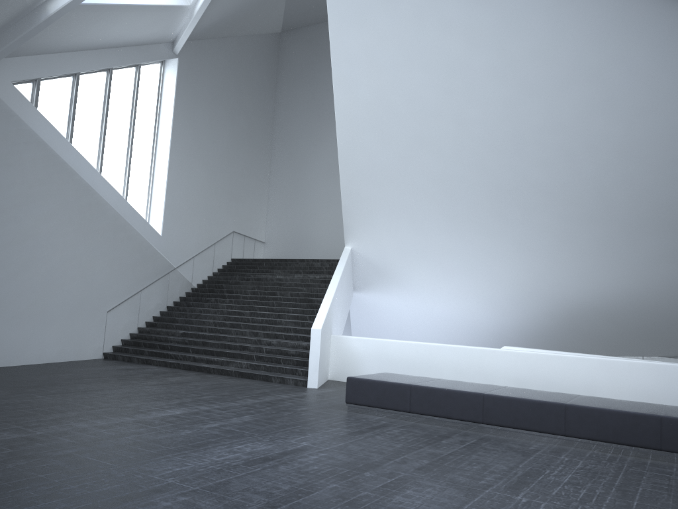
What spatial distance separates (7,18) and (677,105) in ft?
38.3

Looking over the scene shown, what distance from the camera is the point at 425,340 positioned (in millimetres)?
19905

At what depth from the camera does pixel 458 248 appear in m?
15.7

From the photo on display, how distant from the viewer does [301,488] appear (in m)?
5.28

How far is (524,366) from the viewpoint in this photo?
39.4 ft

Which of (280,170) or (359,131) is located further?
(280,170)

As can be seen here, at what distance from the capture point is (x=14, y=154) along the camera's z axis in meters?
12.8

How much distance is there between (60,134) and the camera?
14122 millimetres

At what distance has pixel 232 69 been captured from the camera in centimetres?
2306

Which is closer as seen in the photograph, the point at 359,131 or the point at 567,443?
the point at 567,443

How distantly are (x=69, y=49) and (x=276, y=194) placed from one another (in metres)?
13.5

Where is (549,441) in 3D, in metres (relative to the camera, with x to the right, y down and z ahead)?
(2.91, 2.58, 8.10)

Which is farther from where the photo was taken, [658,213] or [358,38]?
[358,38]

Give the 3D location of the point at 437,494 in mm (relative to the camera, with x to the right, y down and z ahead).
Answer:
(905, 2193, 5366)

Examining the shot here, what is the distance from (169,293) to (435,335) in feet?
28.9

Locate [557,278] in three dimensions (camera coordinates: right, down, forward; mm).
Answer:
(5365, 594, 14438)

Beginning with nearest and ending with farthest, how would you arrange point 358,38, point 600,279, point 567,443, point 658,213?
point 567,443 < point 658,213 < point 358,38 < point 600,279

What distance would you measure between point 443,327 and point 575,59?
399 inches

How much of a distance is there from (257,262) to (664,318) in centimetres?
1426

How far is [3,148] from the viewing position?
12.5m

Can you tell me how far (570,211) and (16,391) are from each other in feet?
36.9

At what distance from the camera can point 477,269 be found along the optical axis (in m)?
15.8

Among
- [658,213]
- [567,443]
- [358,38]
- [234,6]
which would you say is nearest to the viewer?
[567,443]
